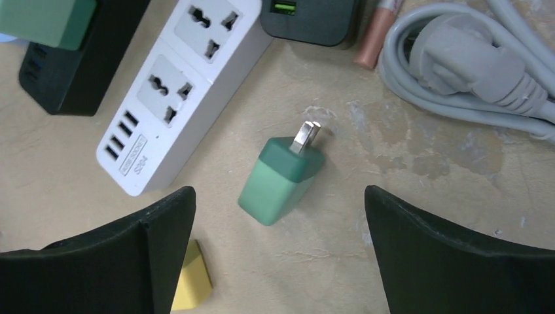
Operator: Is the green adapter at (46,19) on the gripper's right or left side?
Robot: Easy: left.
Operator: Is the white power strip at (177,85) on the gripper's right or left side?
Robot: Easy: left.
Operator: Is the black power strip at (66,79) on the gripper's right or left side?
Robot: Easy: left.
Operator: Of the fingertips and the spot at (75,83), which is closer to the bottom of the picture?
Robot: The fingertips are nearer the bottom of the picture than the spot at (75,83).
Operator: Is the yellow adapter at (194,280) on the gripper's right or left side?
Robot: Easy: left.
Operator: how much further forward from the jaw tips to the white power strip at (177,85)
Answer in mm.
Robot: Estimated 65 mm.
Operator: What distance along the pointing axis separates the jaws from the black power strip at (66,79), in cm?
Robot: 9.1 cm ahead.
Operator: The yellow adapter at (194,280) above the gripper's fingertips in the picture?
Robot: No.
